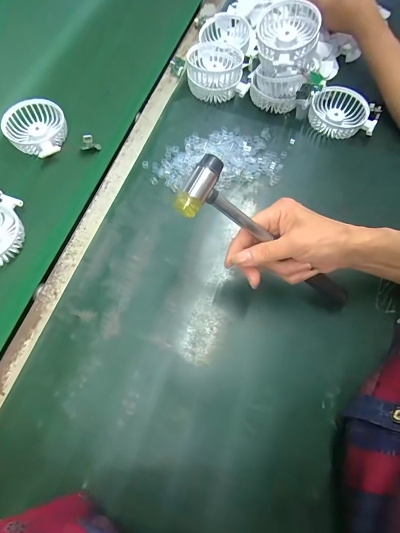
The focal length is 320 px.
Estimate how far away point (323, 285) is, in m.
0.332
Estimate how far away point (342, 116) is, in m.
0.495
